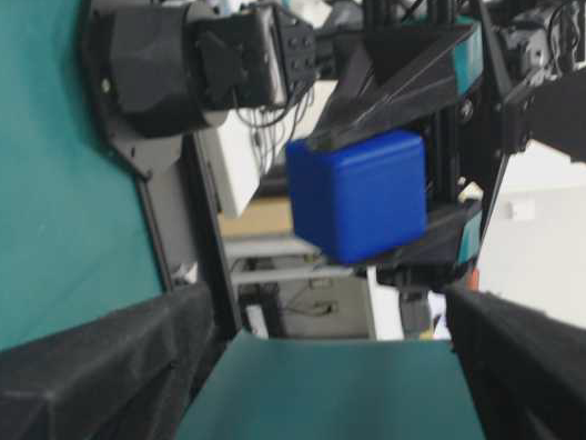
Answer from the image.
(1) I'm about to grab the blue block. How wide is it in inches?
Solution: That'd be about 2.0 inches.
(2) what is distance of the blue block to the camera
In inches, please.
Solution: About 9.8 inches from the camera.
